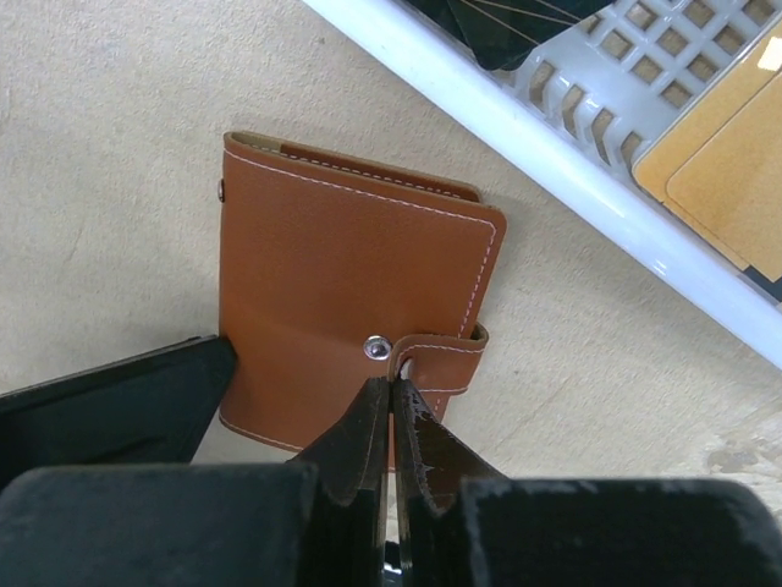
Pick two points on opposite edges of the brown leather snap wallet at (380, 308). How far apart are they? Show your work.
True size ≈ 7.9 cm
Opposite edges: (221, 283), (479, 325)
Apparent size = √((479 - 221)² + (325 - 283)²) = 261 px
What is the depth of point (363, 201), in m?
0.139
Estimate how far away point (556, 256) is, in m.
0.155
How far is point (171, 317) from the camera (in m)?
0.188
